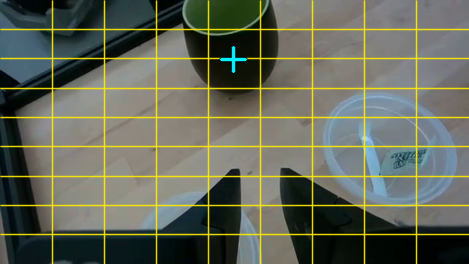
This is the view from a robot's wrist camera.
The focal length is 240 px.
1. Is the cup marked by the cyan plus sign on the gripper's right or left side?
left
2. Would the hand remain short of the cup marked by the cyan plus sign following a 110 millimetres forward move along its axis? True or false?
true
